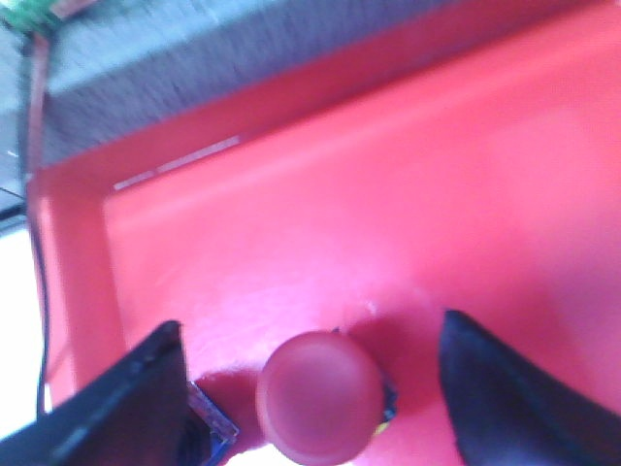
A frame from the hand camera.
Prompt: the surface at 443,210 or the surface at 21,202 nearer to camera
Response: the surface at 443,210

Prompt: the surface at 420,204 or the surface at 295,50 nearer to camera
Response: the surface at 295,50

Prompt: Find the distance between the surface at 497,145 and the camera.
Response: 22.8cm

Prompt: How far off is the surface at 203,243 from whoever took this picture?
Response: 24.2cm

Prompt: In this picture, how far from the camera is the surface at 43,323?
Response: 21.4cm

